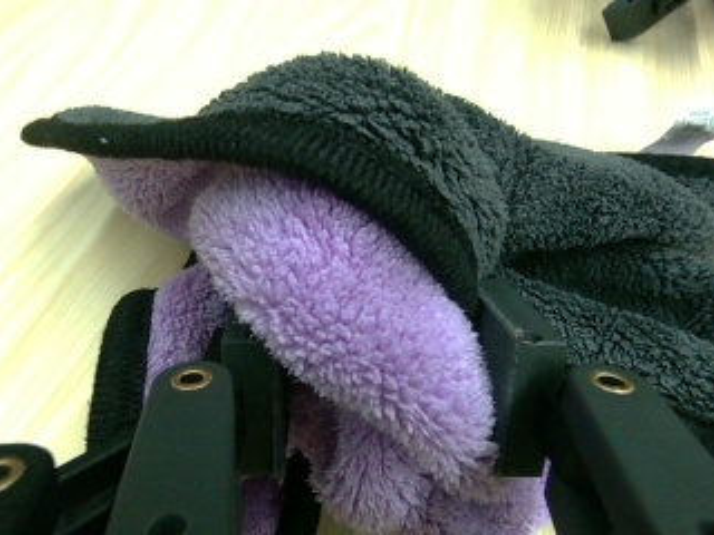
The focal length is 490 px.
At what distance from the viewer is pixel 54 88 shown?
20.0 cm

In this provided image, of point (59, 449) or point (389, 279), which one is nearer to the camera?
point (389, 279)

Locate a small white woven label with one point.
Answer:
(690,123)

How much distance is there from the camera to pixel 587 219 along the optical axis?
0.123 m

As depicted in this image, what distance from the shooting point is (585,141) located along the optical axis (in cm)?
21.4

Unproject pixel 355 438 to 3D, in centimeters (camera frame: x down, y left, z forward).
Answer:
(2.8, 0.0, 8.0)

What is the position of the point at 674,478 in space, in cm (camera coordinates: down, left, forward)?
(2.2, -3.3, 5.2)

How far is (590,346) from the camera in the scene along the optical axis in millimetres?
109

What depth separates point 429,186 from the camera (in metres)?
0.080

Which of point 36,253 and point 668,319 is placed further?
point 36,253

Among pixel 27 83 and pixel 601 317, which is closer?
pixel 601 317

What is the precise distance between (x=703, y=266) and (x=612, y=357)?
0.132 ft

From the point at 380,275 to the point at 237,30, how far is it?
8.16 inches

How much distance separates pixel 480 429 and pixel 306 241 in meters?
0.039

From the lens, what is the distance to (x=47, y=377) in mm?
133

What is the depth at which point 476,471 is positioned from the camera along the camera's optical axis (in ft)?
0.244

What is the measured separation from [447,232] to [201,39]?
0.661 ft

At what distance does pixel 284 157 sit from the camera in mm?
75
